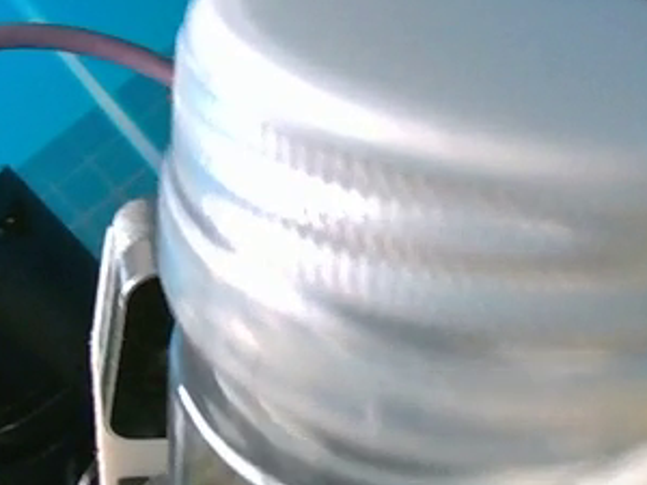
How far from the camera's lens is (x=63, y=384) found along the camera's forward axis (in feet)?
0.76

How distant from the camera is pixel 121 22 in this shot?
2.272 ft

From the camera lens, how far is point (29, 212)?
0.23 m

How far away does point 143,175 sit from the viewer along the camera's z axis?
70.2 centimetres

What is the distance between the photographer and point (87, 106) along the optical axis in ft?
2.23

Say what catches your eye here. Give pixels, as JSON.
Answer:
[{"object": "white cap", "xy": [475, 117]}]

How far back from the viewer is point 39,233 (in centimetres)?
23.2
